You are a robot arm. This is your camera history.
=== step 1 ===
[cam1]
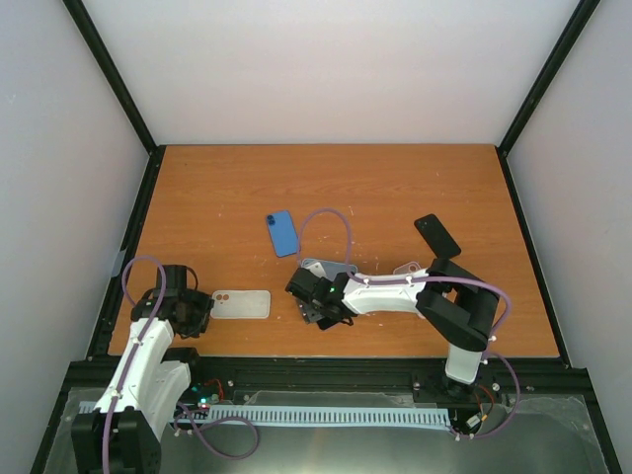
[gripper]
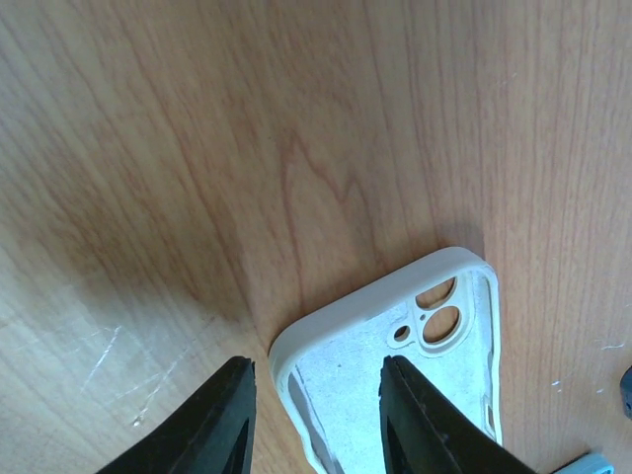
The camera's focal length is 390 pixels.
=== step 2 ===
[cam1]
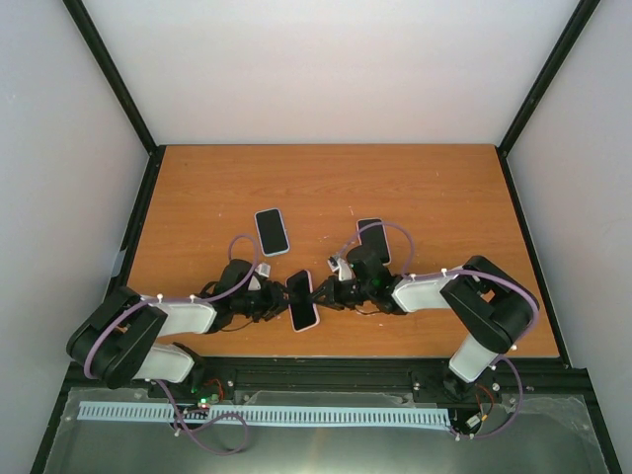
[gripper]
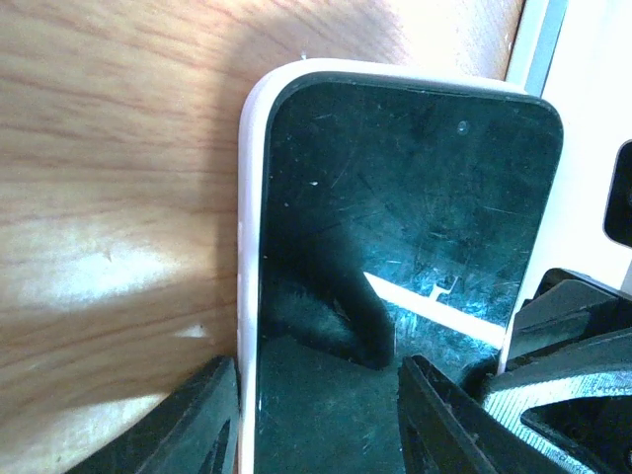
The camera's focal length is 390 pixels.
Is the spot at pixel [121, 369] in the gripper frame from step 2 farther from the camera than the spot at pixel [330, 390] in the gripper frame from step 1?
No
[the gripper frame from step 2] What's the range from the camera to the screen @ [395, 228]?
Approx. 9.7 cm
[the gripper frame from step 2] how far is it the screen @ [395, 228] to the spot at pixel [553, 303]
Approx. 8.9 cm
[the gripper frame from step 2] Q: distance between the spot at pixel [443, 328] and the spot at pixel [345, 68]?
Approx. 8.0 cm
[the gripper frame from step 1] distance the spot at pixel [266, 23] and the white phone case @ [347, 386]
Approx. 11.0 cm
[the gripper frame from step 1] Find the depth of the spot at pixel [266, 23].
Approx. 7.7 cm
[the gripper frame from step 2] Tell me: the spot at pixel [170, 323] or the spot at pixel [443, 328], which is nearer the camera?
The spot at pixel [170, 323]
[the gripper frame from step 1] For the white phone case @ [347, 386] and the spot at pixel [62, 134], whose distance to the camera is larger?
The white phone case @ [347, 386]
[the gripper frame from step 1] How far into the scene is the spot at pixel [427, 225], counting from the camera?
Approx. 11.7 cm
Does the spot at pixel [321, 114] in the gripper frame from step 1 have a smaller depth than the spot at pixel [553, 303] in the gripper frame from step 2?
Yes
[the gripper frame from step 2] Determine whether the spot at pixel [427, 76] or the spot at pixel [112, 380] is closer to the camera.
The spot at pixel [112, 380]
